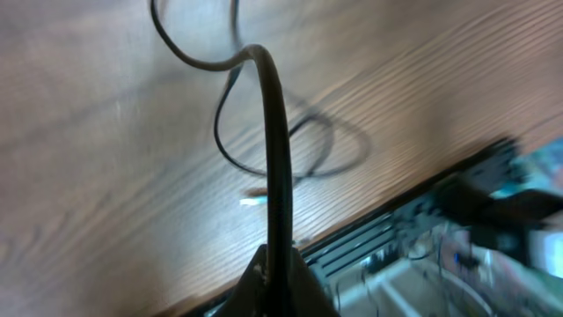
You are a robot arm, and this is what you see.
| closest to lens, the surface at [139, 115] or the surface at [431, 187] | The surface at [139, 115] |
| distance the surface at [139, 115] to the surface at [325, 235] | 299 mm |
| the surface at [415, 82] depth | 390 mm |
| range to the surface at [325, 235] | 430 mm |
